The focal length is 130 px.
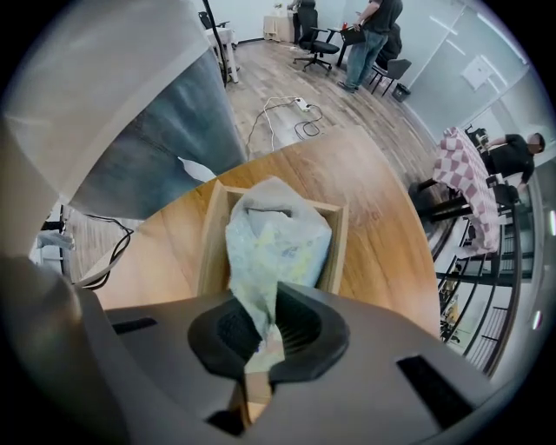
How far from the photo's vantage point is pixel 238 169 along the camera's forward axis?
206 millimetres

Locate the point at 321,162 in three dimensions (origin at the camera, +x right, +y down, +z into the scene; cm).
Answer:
(7.6, -9.5, 20.5)

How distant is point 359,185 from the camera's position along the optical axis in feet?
0.649

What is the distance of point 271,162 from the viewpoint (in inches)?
8.15

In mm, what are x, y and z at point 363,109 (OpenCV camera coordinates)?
(1143, -1423, 1223)

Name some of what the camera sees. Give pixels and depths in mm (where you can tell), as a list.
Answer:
- small open wooden container (335,240)
- wooden table (382,251): 178 mm

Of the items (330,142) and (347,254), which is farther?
(330,142)

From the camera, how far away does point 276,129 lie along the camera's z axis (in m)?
1.094

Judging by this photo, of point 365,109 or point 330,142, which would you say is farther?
point 365,109

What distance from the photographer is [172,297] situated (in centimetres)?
16.9

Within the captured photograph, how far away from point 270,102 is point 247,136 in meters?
0.563

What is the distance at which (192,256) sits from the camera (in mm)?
181

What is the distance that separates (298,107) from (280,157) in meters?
1.485

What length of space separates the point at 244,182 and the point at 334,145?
0.176m

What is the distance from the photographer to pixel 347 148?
0.691 ft

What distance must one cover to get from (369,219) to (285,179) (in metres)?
0.152

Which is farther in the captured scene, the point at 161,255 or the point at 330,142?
the point at 330,142

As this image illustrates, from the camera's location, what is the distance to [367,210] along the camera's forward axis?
0.190 metres
